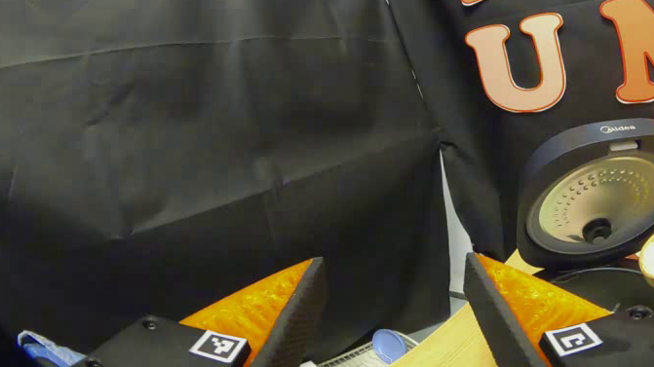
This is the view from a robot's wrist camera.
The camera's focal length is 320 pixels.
I'd like the distance from the camera to the spot at pixel (535, 318).
1. 82 millimetres
2. 138 millimetres
1
The spot at pixel (162, 195) from the spot at pixel (241, 345), distance?
1. 345 millimetres
2. 561 millimetres
2
How much further away from here is the spot at pixel (288, 13) than the spot at pixel (204, 259)?
1. 111 millimetres
2. 63 millimetres
1
How far off is the spot at pixel (540, 315) from whoever took this picture?
1. 122 millimetres
2. 82 millimetres
2
Camera-to-spot at pixel (460, 152) range?
1. 1028 millimetres
2. 1908 millimetres
1
